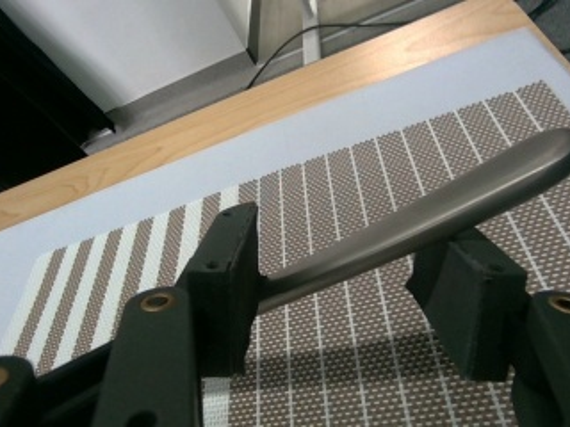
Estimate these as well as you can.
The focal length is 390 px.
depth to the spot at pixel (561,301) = 7 cm
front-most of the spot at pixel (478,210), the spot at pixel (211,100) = the spot at pixel (478,210)
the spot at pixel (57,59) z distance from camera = 167 cm
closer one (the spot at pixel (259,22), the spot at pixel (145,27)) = the spot at pixel (145,27)
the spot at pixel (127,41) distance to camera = 160 cm
